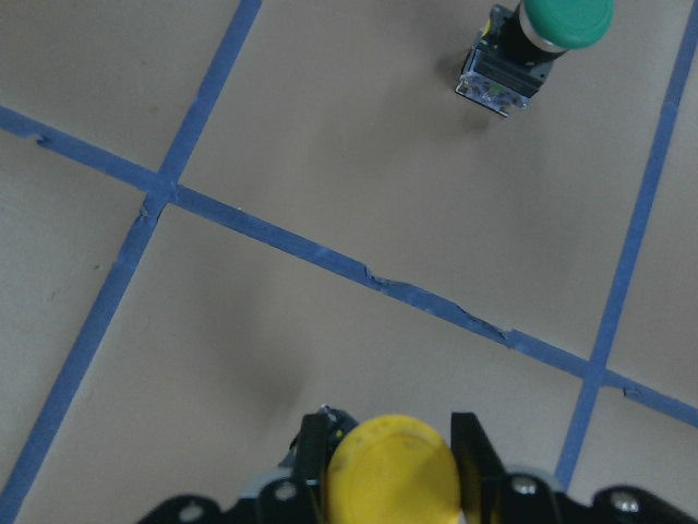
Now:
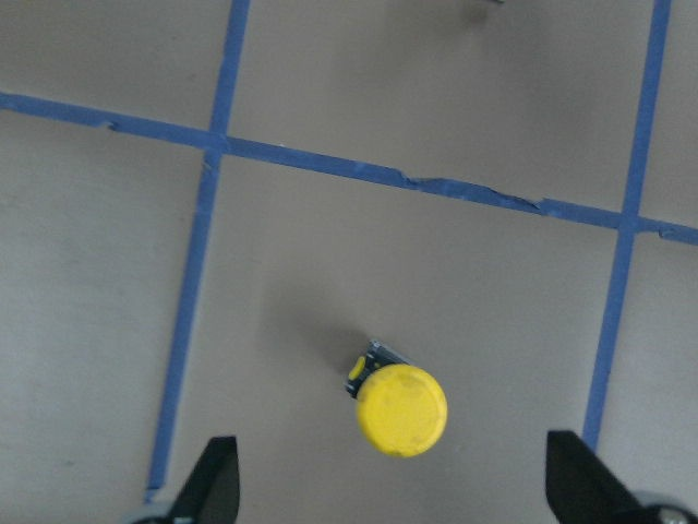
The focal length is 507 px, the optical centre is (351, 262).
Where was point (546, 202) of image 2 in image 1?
[515, 334]
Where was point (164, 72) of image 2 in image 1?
[121, 96]
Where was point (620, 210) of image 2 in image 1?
[588, 357]
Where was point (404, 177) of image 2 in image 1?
[368, 274]
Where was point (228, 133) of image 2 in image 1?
[180, 181]
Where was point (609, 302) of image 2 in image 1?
[562, 458]
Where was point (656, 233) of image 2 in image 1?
[620, 390]
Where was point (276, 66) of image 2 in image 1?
[253, 121]
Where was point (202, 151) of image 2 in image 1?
[143, 193]
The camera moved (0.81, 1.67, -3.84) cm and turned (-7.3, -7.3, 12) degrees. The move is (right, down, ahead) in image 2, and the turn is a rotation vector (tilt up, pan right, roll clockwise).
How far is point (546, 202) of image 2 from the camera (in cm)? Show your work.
Same point in image 1: (515, 334)
Lens distortion: small
Corrected for the turn = (515, 334) rotated by (7.3, 7.3, -12) degrees = (594, 227)
Parallax in x = 594 − 546 = 48 px
Pixels from centre = 594 − 351 = 243 px
Depth = (focal length × move right − pixels from centre × move ahead) ÷ parallax = (507 × 0.81 − 243 × (-3.84)) ÷ 48 = (410.67 − (-933.12)) ÷ 48 = 1343.79 ÷ 48 = 28.0 cm
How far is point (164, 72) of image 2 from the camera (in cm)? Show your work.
Same point in image 1: (121, 96)
Lens distortion: small
Corrected for the turn = (121, 96) rotated by (7.3, 7.3, -12) degrees = (151, 78)
Parallax in x = 151 − 164 = -13 px
Pixels from centre = 151 − 351 = -200 px
Depth = (focal length × move right − pixels from centre × move ahead) ÷ parallax = (507 × 0.81 − (-200) × (-3.84)) ÷ (-13) = (410.67 − 768) ÷ (-13) = -357.33 ÷ (-13) = 27.5 cm
